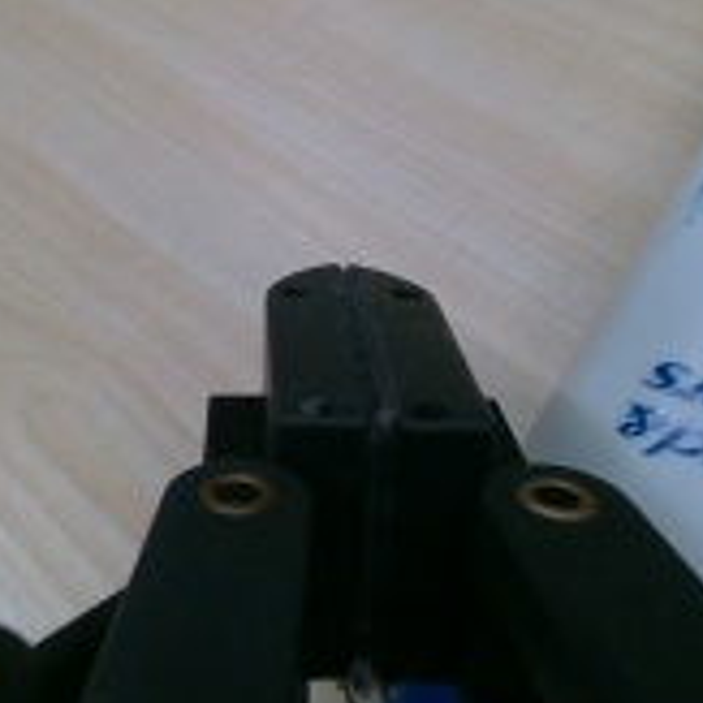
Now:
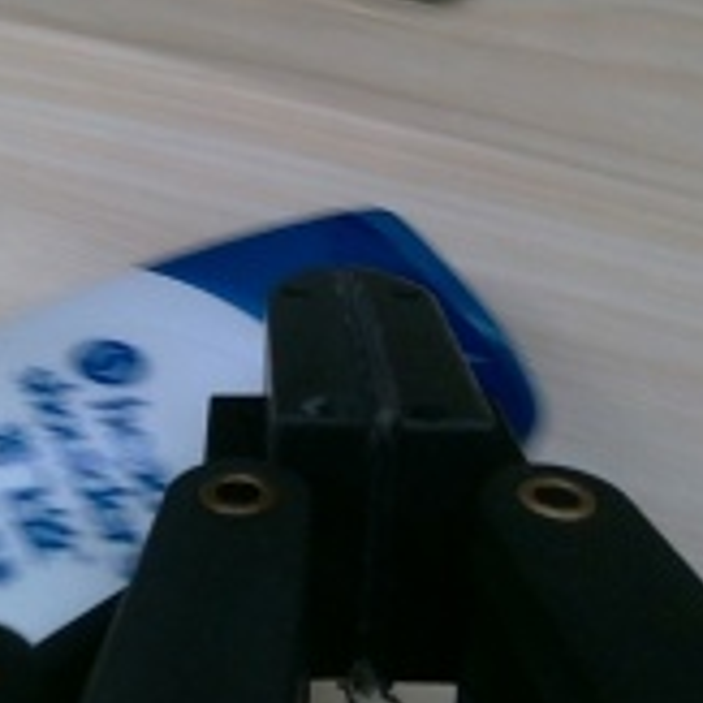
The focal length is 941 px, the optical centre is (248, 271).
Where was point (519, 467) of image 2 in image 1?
on the gripper
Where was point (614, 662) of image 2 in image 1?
on the gripper
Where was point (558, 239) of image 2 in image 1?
out of view
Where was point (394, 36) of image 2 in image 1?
out of view
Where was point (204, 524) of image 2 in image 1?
on the gripper
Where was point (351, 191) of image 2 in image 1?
out of view
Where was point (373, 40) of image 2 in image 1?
out of view
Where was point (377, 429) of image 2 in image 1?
on the gripper
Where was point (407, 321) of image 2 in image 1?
on the gripper
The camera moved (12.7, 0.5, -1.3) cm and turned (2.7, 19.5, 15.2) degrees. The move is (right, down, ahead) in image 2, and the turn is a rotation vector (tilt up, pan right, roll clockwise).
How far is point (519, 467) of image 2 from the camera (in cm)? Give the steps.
Match in image 1: it moves with the camera, so can't triangulate
Estimated depth ≈ 7.3 cm
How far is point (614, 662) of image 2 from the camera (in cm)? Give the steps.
Match in image 1: it moves with the camera, so can't triangulate
Estimated depth ≈ 5.3 cm
